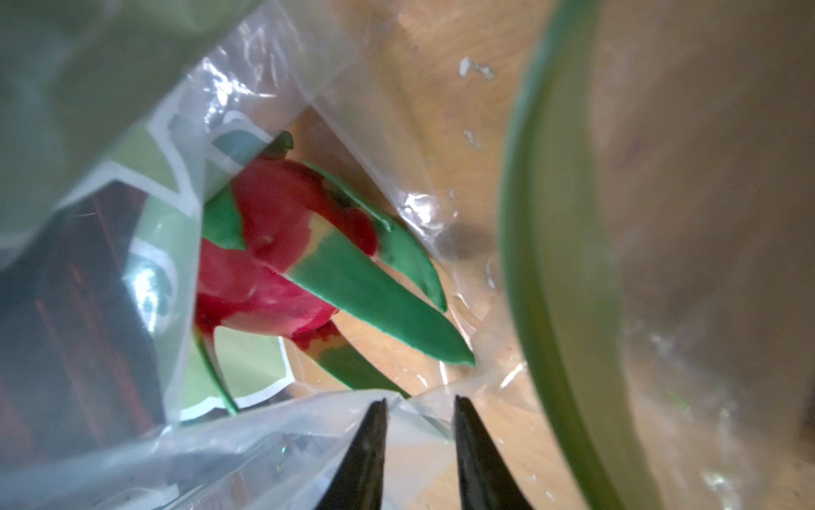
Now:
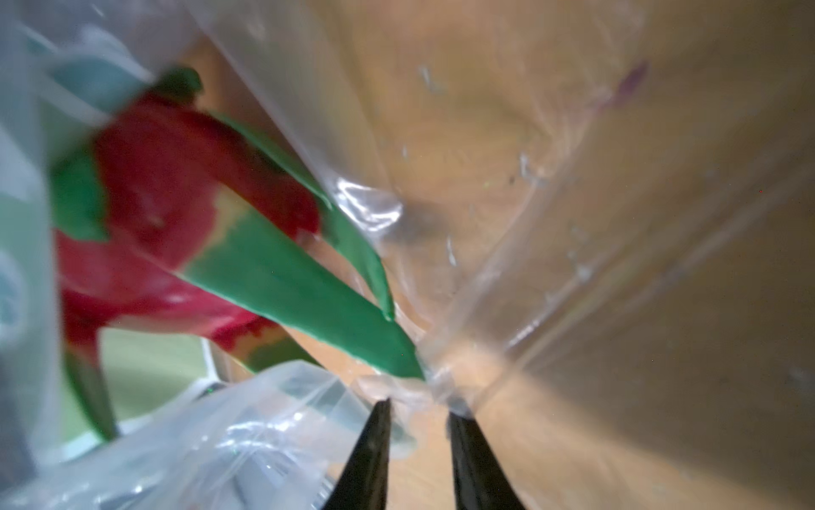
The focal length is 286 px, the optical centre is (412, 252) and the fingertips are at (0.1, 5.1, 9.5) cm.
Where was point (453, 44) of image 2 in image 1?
[491, 115]
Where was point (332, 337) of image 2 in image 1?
[394, 330]
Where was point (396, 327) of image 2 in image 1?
[448, 322]
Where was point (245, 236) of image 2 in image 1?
[331, 249]
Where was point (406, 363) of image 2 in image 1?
[457, 353]
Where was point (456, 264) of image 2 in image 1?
[498, 274]
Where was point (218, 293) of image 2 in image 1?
[311, 291]
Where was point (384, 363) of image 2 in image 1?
[435, 356]
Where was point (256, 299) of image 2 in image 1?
[338, 296]
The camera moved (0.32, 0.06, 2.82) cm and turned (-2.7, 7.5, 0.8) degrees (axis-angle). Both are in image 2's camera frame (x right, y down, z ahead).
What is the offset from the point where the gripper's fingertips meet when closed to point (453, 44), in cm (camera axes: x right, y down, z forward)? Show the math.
Same point in image 1: (491, 115)
Lens distortion: small
With the camera's turn undone = (491, 115) rotated by (2.7, -7.5, -0.8) degrees = (451, 101)
Disparity in y = 101 - 44 = 57 px
Pixels from centre = 101 - 252 = -151 px
Depth = (focal length * move down - pixels from centre * move ahead) / disparity = (286 * 0.06 - (-151) * 2.82) / 57 = (17.16 - (-425.82)) / 57 = 442.98 / 57 = 7.8 cm
Right of the camera ≈ 1.1 cm
Down from the camera ≈ -5.3 cm
Offset = (right, down, depth) - fingertips = (1.1, -5.3, 7.8) - (0.1, 5.1, 9.5) = (1.0, -10.4, -1.7) cm
Between the fingers? no
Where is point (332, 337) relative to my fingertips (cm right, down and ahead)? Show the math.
Same point in image 1: (394, 330)
Lens distortion: small
With the camera's turn undone = (394, 330) rotated by (2.7, -7.5, -0.8) degrees = (357, 317)
Disparity in x = 357 - 332 = 25 px
Pixels from centre = 357 - 412 = -55 px
Depth = (focal length * move right - pixels from centre * move ahead) / disparity = (286 * 0.32 - (-55) * 2.82) / 25 = (91.52 - (-155.1)) / 25 = 246.62 / 25 = 9.9 cm
Right of the camera ≈ -2.8 cm
Down from the camera ≈ 2.7 cm
Offset = (right, down, depth) - fingertips = (-2.8, 2.7, 9.9) - (0.1, 5.1, 9.5) = (-2.9, -2.4, 0.4) cm
Between the fingers? no
